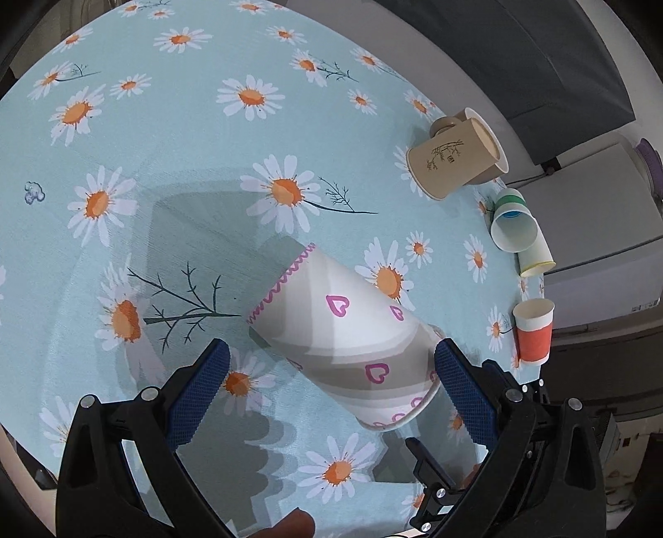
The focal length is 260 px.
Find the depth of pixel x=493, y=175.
Pixel x=493, y=175 is at a depth of 25 cm.
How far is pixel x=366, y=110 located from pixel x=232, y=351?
The Euclidean distance from pixel x=366, y=110 to pixel x=232, y=351 measures 26 cm.
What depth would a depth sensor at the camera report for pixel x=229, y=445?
Pixel x=229, y=445 lies at roughly 12 cm from the camera.
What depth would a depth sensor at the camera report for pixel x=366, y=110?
Looking through the camera, pixel x=366, y=110 is about 24 cm away.
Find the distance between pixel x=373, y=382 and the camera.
Pixel x=373, y=382 is at a depth of 10 cm.
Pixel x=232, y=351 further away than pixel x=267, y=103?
no
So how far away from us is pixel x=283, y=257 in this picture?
Seen from the camera, pixel x=283, y=257 lies at a depth of 16 cm.
